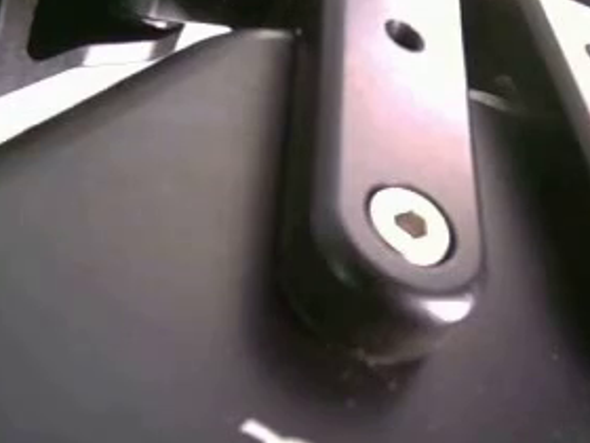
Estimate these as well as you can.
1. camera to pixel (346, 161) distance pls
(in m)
0.081 meters.
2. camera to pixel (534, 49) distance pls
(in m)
0.115 meters.
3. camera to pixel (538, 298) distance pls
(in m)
0.089 meters.
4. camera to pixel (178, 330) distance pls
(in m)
0.071 meters.
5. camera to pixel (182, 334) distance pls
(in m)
0.071 meters.
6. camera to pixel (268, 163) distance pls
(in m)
0.088 meters.
